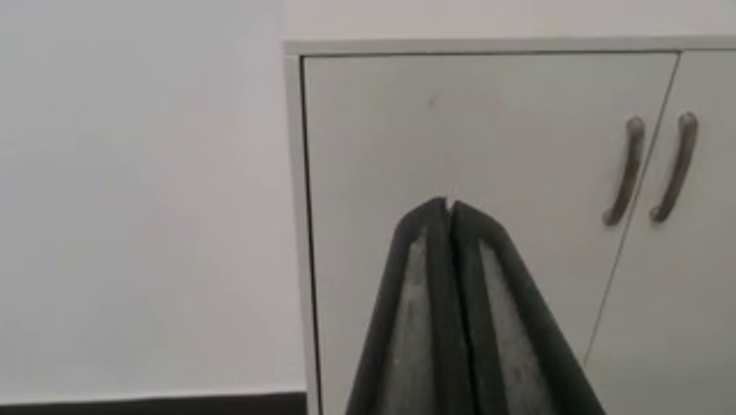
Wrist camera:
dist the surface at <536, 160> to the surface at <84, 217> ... 546 mm
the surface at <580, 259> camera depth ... 569 mm
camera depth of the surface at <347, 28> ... 448 mm
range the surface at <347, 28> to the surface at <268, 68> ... 311 mm
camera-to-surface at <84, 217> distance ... 848 mm
